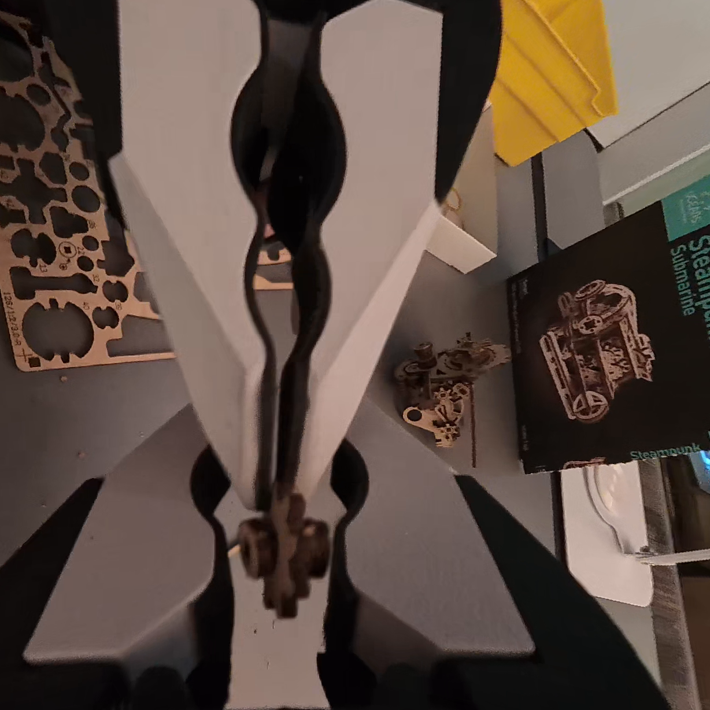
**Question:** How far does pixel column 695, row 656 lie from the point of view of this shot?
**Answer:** 216.5 cm

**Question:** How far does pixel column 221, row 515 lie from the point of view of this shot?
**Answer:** 22.7 cm

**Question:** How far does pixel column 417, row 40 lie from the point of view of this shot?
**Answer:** 10.5 cm

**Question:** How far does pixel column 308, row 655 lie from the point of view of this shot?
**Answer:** 23.2 cm

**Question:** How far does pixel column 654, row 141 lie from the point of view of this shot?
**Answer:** 317.2 cm

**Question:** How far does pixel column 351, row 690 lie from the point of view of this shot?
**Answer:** 23.7 cm

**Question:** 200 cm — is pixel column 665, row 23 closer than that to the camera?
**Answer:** no

